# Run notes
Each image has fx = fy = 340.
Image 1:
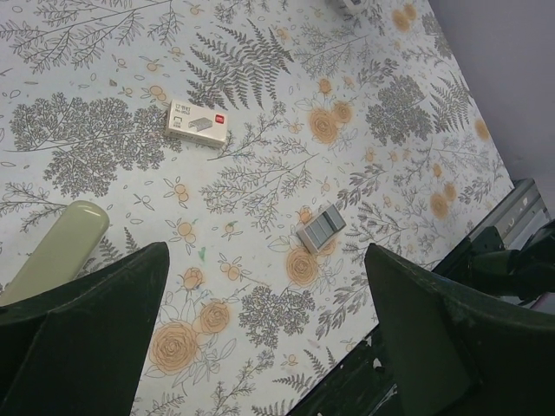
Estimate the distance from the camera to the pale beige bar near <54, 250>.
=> 8.3 inches
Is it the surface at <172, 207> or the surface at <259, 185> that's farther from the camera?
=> the surface at <259, 185>
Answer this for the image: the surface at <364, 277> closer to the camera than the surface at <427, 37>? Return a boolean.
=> true
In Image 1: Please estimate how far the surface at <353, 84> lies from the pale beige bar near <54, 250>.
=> 15.6 inches
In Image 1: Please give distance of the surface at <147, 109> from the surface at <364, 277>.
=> 11.5 inches
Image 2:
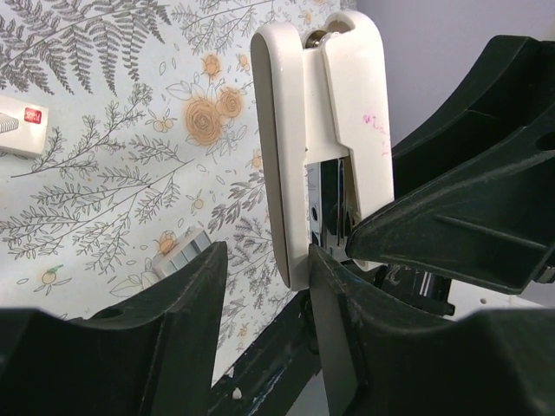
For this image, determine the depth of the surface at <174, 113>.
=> 11.6 inches
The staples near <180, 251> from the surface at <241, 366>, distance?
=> 6.1 inches
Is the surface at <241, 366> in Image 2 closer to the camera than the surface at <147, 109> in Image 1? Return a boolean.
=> false
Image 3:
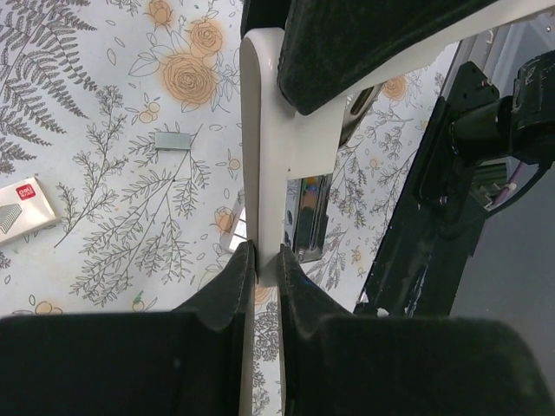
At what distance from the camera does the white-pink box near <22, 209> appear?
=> 8.1 inches
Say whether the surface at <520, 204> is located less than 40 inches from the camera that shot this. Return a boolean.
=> true
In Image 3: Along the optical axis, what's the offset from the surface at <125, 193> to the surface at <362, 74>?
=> -6.5 inches
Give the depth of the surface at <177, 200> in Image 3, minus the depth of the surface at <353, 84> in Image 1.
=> -7.5 inches
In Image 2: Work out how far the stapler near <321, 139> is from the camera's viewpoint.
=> 4.6 inches
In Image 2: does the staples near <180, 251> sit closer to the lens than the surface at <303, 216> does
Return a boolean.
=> false
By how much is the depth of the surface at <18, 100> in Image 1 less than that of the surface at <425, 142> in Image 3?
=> 4.8 inches
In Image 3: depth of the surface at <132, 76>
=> 10.0 inches
